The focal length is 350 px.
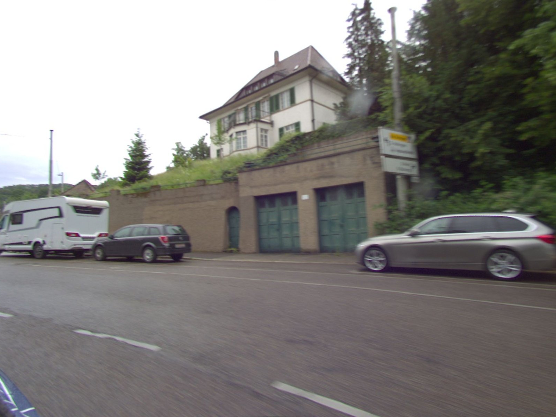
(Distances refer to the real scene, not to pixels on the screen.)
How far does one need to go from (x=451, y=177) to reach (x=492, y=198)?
479cm

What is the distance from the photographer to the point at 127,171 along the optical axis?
27186 millimetres

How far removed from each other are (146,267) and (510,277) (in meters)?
11.3

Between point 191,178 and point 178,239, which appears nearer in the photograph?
point 178,239

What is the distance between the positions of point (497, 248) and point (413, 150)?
6.34 m

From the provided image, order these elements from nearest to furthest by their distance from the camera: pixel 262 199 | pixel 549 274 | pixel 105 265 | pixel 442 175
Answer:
pixel 549 274
pixel 105 265
pixel 442 175
pixel 262 199

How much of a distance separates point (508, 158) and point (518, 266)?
6057 millimetres

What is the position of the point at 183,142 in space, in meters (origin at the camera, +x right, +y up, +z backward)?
(-8.56, 5.74, -31.12)

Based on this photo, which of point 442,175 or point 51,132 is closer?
point 442,175

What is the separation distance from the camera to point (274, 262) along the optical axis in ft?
39.9

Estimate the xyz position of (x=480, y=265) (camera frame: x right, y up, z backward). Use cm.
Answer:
(438, -120, -755)

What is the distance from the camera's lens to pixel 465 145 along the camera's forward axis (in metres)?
12.8

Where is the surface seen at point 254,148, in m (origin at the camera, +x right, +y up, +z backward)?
(-2.05, 5.05, -29.93)

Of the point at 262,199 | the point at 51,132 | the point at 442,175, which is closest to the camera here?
the point at 442,175

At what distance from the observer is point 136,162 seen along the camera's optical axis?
1052 inches

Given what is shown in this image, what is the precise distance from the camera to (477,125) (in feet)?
42.0

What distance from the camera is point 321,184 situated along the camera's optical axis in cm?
1497

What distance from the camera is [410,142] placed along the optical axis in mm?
13056

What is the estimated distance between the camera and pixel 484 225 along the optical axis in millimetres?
7635

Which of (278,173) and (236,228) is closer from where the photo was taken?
(278,173)

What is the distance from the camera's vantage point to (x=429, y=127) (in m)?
14.1

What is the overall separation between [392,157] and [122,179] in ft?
71.6

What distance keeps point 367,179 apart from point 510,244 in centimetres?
673
